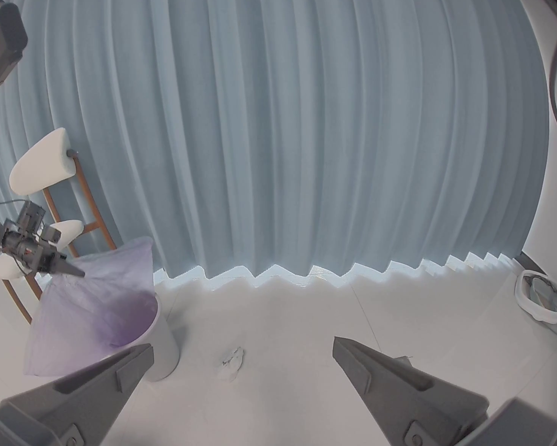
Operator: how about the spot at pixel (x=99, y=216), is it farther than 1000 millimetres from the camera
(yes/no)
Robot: no
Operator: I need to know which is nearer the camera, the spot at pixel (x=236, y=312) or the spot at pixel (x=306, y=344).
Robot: the spot at pixel (x=306, y=344)
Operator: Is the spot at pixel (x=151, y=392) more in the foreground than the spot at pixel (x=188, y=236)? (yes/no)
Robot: yes
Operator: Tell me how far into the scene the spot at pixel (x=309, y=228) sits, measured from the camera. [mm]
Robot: approximately 782 millimetres
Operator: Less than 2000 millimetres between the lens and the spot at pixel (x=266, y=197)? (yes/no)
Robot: yes
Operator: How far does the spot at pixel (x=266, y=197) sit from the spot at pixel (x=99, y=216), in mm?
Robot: approximately 710 millimetres
